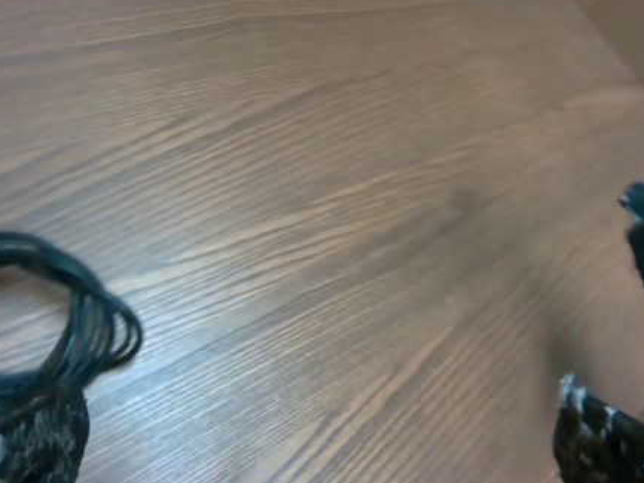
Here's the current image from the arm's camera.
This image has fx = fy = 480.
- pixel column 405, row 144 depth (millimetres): 530
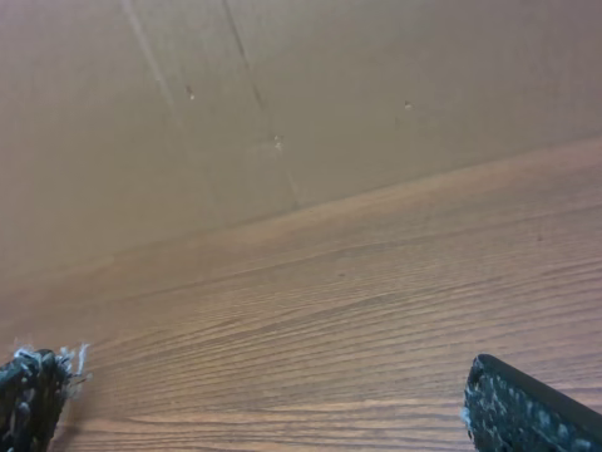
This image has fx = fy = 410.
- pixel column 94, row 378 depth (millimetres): 438
